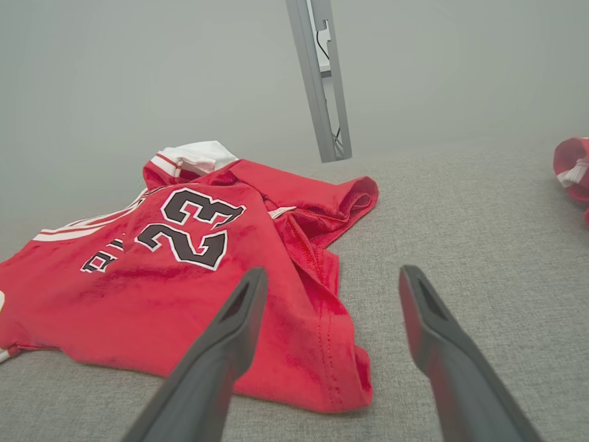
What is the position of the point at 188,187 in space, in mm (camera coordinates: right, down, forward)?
(-102, -32, 336)

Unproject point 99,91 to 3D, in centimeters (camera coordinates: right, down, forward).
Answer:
(-37.5, -25.0, 69.0)

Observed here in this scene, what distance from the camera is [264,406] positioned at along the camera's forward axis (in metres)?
0.17

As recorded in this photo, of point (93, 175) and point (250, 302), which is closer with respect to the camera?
point (250, 302)

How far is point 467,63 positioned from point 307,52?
29.4 cm

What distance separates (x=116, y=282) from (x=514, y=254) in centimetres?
29.1

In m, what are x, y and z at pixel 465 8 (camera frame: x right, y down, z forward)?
(0.288, -0.358, 0.545)

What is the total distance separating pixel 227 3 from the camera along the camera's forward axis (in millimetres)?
590

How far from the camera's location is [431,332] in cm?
7.2

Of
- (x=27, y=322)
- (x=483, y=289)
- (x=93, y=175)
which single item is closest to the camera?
(x=483, y=289)

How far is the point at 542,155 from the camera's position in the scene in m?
0.31

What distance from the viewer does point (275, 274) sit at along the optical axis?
0.20 m

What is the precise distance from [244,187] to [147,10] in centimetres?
47.6

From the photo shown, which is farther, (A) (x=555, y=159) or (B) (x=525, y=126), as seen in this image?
(B) (x=525, y=126)

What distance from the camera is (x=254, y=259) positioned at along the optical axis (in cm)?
23.0

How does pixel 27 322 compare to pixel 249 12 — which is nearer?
pixel 27 322

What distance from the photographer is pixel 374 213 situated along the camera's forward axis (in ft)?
0.93

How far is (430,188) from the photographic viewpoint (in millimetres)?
301

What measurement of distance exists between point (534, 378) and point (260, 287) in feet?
0.47

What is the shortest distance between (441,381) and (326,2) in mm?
653

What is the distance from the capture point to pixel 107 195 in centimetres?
82.2

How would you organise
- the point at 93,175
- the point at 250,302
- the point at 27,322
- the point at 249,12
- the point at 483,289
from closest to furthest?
the point at 250,302
the point at 483,289
the point at 27,322
the point at 249,12
the point at 93,175

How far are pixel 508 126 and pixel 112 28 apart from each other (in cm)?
76.3
